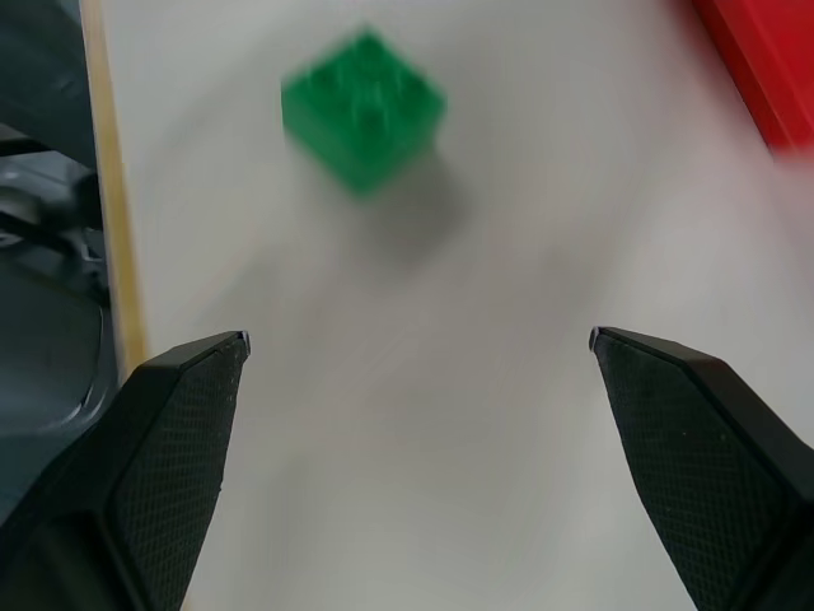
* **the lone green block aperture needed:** 4.1cm.
